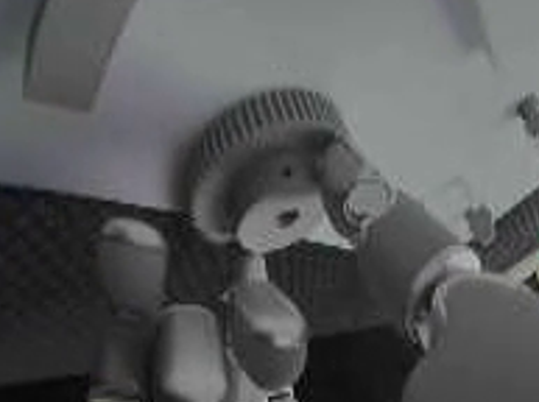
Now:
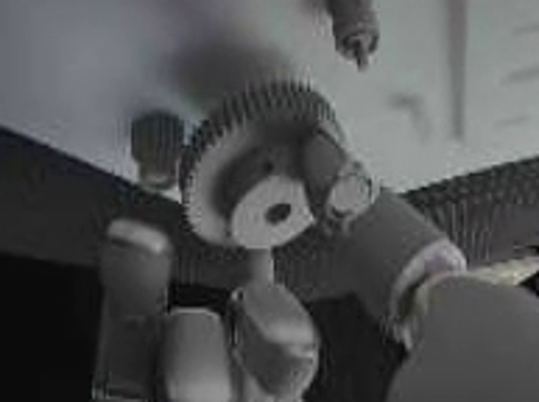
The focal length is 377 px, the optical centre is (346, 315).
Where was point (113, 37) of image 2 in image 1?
[404, 165]
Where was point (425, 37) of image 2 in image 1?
out of view
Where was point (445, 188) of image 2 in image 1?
out of view
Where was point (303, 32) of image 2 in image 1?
[498, 127]
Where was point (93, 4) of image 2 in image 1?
[402, 150]
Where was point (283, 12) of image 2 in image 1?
[491, 122]
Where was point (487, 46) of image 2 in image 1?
out of view
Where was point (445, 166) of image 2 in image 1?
out of view
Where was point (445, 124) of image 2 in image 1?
out of view
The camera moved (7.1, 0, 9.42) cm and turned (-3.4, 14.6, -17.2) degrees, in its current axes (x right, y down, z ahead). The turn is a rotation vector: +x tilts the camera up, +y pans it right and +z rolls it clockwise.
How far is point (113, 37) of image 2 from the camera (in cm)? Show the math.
Match in image 1: (404, 165)
Lens distortion: too large to triangulate
Depth by eye ≈ 8.8 cm
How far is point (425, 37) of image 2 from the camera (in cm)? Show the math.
Match in image 1: out of view, so can't triangulate
Depth by eye ≈ 11.9 cm
